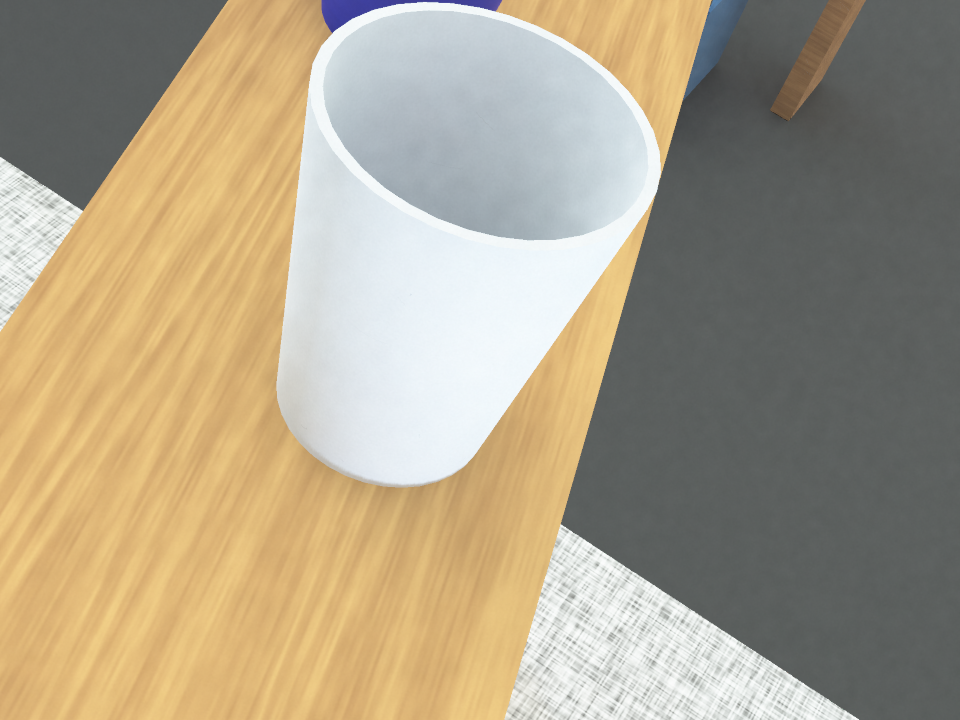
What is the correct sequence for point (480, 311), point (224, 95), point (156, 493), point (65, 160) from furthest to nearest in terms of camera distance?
point (65, 160) > point (224, 95) > point (156, 493) > point (480, 311)

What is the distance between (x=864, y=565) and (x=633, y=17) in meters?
1.750

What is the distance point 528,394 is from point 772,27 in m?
2.722

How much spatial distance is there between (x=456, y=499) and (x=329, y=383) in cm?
5.2

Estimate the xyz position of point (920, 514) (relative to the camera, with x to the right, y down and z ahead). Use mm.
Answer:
(620, 217, 2332)

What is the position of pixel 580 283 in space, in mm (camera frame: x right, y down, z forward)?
(22, -17, 370)

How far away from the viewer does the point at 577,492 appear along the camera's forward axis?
2.177 meters

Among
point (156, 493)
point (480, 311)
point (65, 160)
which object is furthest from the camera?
point (65, 160)

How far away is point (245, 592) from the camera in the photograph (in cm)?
39.2

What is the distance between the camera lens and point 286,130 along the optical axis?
50.4 cm

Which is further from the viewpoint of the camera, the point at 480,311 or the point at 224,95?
the point at 224,95

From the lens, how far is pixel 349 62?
385 mm

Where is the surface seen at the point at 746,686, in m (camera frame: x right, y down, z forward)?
(0.164, 0.201, 1.023)

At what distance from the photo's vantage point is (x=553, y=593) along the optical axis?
102.8cm

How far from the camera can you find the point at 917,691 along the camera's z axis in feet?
6.954

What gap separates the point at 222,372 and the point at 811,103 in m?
2.620

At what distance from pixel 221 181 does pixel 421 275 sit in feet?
0.473

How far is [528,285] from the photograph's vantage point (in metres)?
0.358

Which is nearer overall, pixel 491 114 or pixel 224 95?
pixel 491 114

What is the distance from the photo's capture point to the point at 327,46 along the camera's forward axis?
37.3 centimetres

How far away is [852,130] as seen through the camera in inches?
114.60

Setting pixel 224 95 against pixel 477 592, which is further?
pixel 224 95

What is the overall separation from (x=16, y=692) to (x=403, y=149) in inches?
6.33
